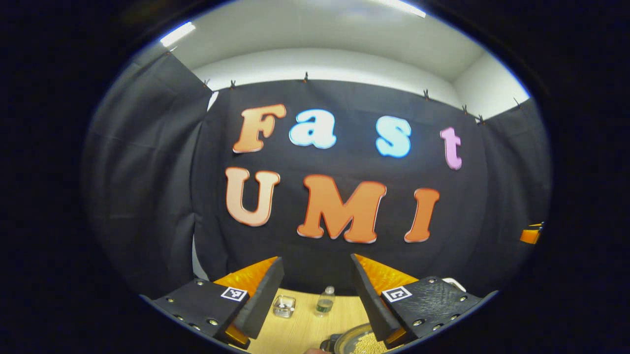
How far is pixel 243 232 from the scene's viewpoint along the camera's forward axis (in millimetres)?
694

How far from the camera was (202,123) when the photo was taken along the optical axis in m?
0.736

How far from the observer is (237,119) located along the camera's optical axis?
26.68 inches

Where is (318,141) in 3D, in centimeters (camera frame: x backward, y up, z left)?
(-60.7, 17.5, -1.6)

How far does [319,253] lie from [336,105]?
2.420ft

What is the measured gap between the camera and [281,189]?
0.649 m

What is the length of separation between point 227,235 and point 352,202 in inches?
26.47

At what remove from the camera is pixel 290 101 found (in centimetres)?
62.2

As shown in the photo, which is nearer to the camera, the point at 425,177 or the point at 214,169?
the point at 425,177

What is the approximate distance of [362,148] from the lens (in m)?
0.579

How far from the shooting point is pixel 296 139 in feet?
2.046

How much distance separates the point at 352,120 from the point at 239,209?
2.243 feet

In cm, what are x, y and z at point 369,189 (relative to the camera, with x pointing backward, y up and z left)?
(-58.2, -3.9, -21.6)

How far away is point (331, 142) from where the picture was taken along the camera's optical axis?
599 mm

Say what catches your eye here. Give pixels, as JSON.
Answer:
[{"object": "small holder", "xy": [284, 306]}, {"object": "water bottle", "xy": [323, 301]}]

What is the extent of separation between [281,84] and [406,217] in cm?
90.0
